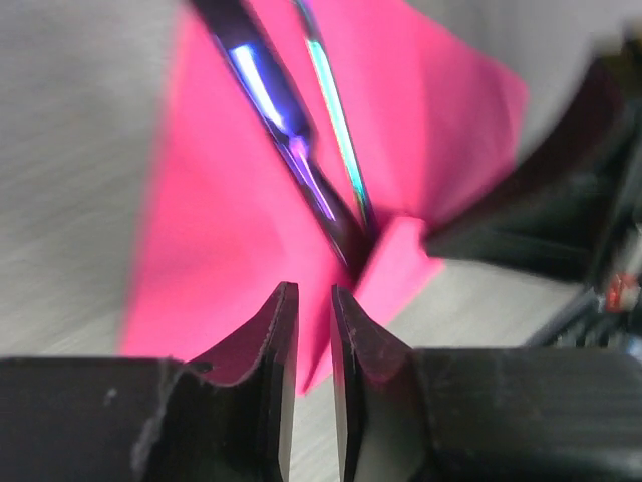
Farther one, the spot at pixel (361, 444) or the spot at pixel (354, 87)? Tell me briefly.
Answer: the spot at pixel (354, 87)
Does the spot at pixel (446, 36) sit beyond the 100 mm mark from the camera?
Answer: Yep
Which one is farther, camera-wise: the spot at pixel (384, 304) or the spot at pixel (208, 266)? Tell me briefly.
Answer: The spot at pixel (384, 304).
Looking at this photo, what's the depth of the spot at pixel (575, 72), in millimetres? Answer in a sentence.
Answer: The camera is 263 mm from the spot at pixel (575, 72).
